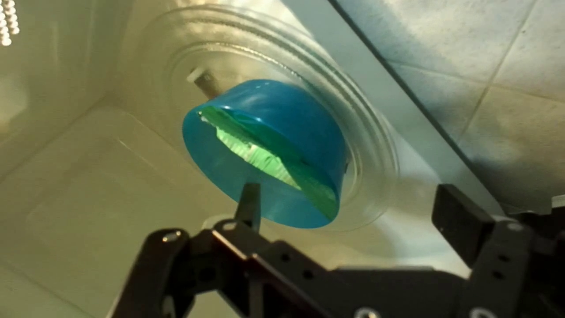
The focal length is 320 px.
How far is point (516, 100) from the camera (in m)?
0.209
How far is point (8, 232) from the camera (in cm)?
29.3
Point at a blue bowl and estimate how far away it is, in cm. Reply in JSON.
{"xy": [286, 112], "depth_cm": 18.9}
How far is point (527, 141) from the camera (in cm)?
22.5
